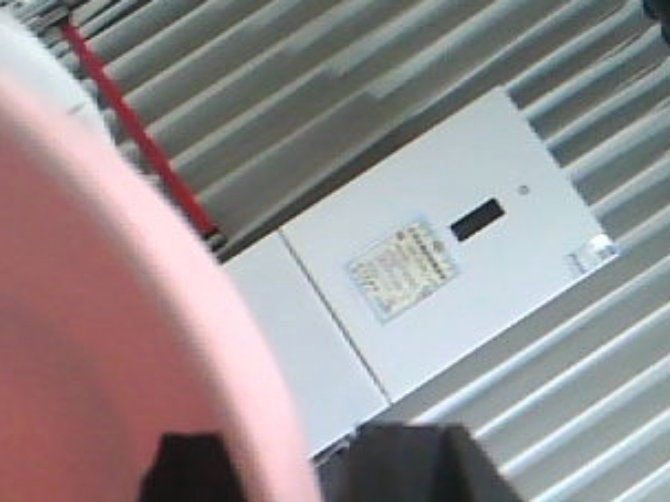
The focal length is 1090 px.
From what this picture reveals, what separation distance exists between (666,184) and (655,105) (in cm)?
27.4

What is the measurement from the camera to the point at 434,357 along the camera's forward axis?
118.01 inches

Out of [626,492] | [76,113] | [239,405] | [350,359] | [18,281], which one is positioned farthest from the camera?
[626,492]

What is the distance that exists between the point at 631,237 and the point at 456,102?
0.747 metres

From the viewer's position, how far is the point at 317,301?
303.1 centimetres

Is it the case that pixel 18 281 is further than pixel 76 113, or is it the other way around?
pixel 76 113

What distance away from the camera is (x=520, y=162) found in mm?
3023

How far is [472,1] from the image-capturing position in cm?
386.5

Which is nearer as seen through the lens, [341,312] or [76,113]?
[76,113]

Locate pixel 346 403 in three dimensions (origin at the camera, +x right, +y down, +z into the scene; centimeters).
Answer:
(2.9, 41.7, 299.6)

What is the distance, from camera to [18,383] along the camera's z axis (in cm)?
14.2

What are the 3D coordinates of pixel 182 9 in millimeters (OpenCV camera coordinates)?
(-559, -884, 3944)

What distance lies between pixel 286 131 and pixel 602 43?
3.736 feet

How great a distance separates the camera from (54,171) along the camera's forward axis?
3.91 inches

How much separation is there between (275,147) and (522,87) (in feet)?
2.906

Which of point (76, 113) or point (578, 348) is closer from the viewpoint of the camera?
point (76, 113)

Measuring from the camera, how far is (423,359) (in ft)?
9.838

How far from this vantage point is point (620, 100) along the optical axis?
3729 mm

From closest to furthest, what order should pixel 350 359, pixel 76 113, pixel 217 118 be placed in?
1. pixel 76 113
2. pixel 350 359
3. pixel 217 118

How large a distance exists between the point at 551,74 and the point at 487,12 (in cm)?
31.5

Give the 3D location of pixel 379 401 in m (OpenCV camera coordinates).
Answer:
(0.120, 0.410, 2.993)

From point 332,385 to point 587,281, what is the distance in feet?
3.727

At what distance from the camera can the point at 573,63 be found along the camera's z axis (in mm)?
3793
